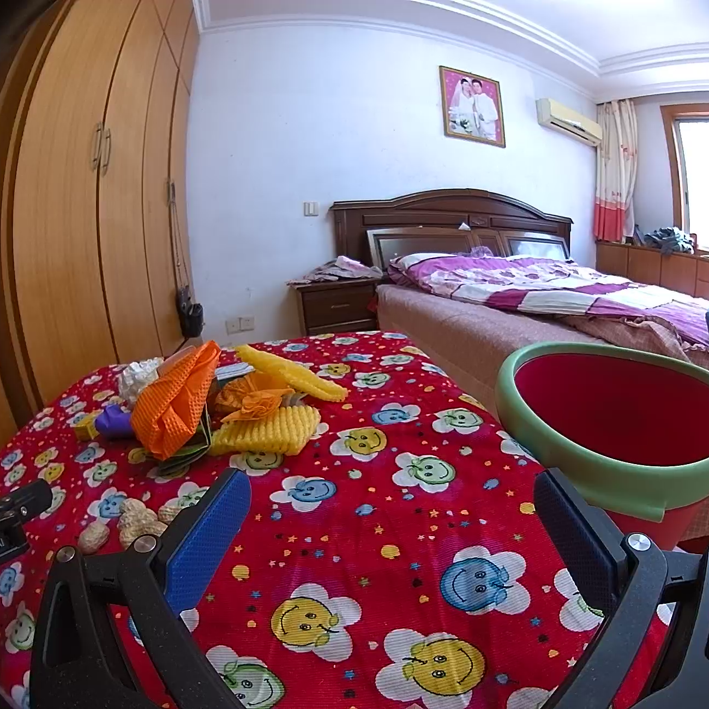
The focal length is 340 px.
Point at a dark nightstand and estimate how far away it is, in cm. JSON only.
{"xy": [331, 306], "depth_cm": 175.6}
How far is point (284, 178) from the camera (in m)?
1.720
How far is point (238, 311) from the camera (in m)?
1.879
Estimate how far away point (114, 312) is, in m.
0.706
